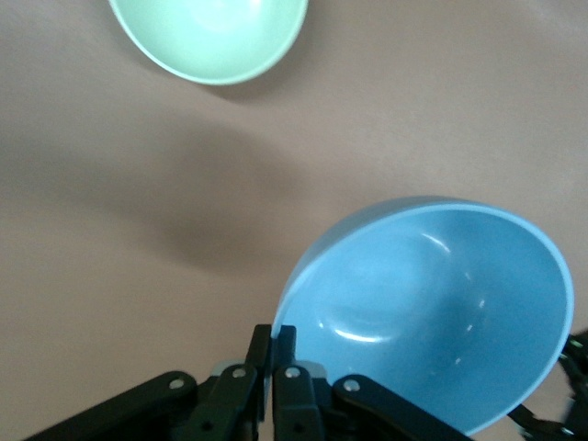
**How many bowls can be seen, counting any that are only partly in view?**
Two bowls

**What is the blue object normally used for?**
Holding food

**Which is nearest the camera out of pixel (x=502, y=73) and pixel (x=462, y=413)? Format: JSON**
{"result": "pixel (x=462, y=413)"}

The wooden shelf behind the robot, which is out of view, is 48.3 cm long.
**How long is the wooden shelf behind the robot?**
The wooden shelf is 48.3 cm long.

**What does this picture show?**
A black gripper is at the edge of a tilted blue bowl, with a light green bowl partly in view on a plain beige-grey surface.

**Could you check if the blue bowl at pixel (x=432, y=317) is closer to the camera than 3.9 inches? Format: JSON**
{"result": false}

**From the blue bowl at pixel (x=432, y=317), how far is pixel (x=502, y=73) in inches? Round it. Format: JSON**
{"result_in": 11}

